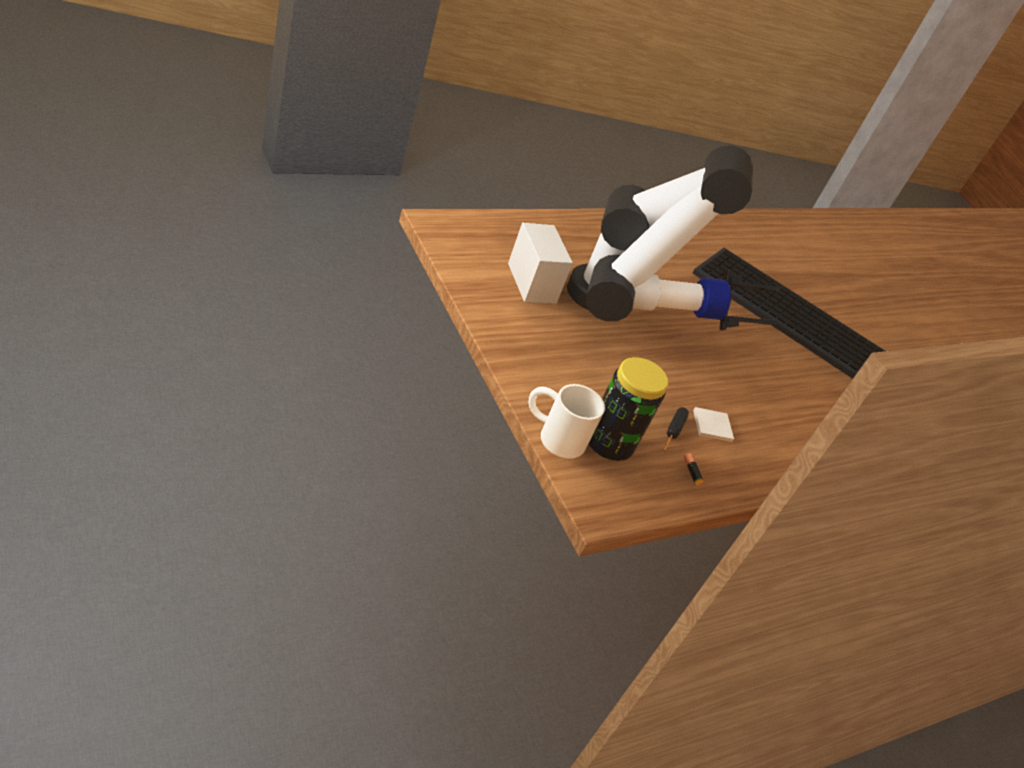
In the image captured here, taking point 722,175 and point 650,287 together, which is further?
point 650,287

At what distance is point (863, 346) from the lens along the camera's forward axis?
5.696ft

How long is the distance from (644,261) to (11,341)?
1.55 metres

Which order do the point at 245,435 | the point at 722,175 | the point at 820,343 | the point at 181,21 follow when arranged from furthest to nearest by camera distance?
the point at 181,21
the point at 245,435
the point at 820,343
the point at 722,175

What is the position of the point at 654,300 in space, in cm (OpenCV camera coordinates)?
(22.9, -13.4, 149.9)

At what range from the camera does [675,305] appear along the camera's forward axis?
1.52 m

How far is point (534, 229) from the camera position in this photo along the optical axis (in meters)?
1.56

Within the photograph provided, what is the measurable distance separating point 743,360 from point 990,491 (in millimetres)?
573

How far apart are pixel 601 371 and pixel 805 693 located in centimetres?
58.8

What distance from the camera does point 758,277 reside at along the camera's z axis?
1.80 m

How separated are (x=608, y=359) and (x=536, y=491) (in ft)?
2.79

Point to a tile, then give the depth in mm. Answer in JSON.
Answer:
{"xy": [713, 424], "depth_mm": 1457}

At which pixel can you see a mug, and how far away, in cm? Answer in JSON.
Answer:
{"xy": [565, 425], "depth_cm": 128.3}

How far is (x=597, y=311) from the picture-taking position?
1.50 metres

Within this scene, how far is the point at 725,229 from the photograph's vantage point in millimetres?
1942

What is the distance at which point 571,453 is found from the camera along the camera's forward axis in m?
1.31

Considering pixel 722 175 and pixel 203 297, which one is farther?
pixel 203 297

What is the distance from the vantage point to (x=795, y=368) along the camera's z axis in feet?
5.40

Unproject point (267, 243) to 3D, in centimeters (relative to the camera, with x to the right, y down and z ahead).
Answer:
(-70.9, -40.7, 270.1)
